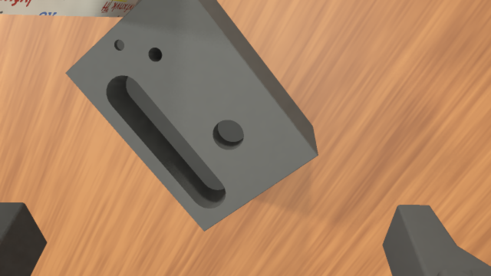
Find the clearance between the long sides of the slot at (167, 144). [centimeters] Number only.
2.1
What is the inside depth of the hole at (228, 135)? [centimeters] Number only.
1.5
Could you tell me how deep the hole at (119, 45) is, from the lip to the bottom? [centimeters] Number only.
0.3
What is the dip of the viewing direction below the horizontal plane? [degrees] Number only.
71
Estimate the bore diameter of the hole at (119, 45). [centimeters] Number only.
0.6
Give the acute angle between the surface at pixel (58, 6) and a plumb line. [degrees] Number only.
0
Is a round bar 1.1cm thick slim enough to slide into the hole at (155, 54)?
No
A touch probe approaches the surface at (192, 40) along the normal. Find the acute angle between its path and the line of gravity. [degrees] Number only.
0
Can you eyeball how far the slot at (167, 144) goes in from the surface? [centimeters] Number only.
2.6
